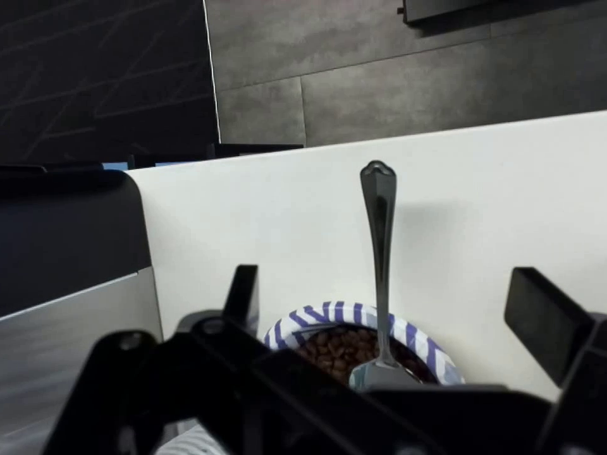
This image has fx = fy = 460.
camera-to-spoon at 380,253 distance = 23.9 cm.
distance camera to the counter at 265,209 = 33.0 cm.
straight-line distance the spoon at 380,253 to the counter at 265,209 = 11.6 cm.
